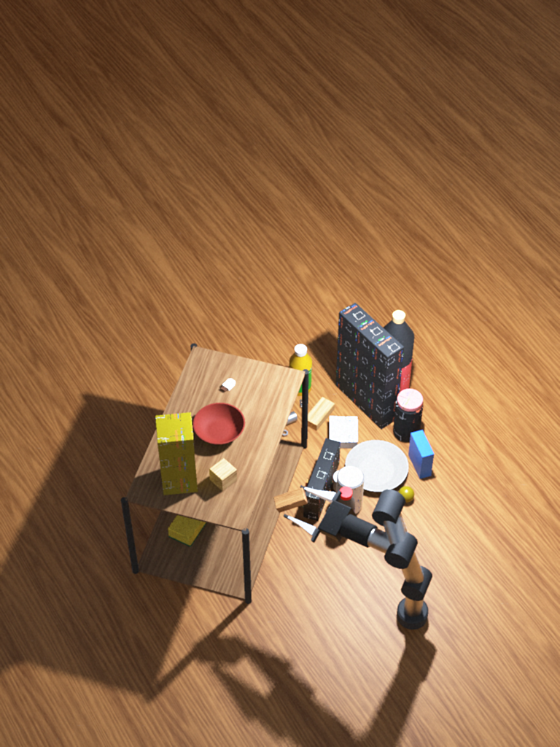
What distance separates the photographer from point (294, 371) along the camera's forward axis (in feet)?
10.76

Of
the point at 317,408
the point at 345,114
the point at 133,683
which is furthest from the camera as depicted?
the point at 345,114

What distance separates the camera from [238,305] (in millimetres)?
3820

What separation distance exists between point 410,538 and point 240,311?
111.3cm

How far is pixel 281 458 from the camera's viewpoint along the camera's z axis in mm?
3481

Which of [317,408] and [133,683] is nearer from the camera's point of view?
[133,683]

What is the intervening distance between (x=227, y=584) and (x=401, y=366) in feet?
2.23

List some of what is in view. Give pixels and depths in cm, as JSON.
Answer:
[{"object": "bowl", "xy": [219, 423], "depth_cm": 317.8}]

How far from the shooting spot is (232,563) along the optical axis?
3287 millimetres

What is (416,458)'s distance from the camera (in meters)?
3.43

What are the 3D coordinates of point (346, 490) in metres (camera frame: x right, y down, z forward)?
(0.157, 0.275, 3.246)

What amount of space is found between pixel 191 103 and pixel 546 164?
1.12m

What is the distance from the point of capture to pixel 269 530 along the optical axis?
3.35 metres

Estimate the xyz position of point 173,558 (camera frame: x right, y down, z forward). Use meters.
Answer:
(-0.255, 0.441, 3.296)

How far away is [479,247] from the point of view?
3.96m

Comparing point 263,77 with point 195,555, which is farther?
point 263,77

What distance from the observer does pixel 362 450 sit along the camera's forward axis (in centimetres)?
348.4

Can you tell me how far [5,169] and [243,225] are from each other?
29.96 inches
